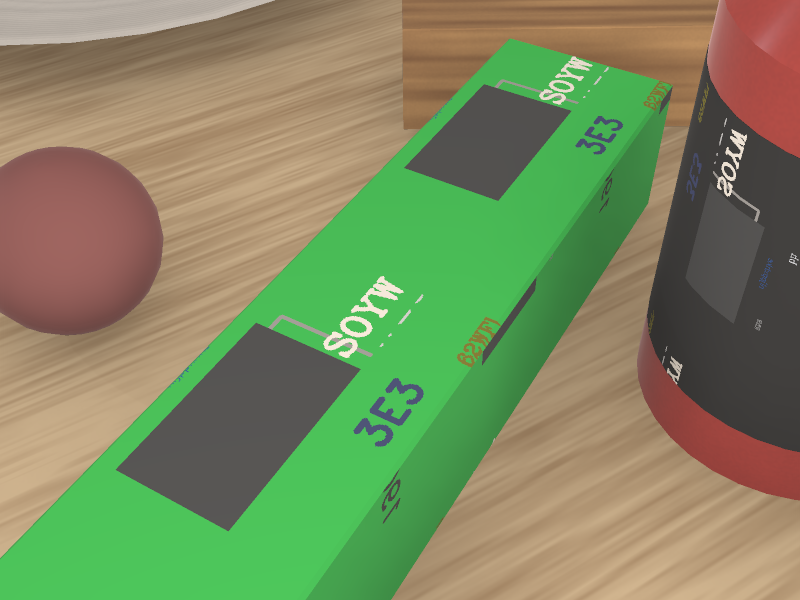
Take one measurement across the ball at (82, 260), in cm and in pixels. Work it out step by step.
Physical size ~ 4.1 cm
Endpoints: (82, 148), (82, 333)
Size in the image = 333 - 148 = 185 px
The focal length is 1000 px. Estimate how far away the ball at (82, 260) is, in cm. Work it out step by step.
Depth = focal length * physical size / size in the image = 1000 * 4.1 / 185 = 22.2 cm
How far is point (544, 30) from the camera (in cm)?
27.3
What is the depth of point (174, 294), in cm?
24.7
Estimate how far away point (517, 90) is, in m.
0.241
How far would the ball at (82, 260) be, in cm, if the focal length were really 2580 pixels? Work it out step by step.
Depth = focal length * physical size / size in the image = 2580 * 4.1 / 185 = 57.2 cm
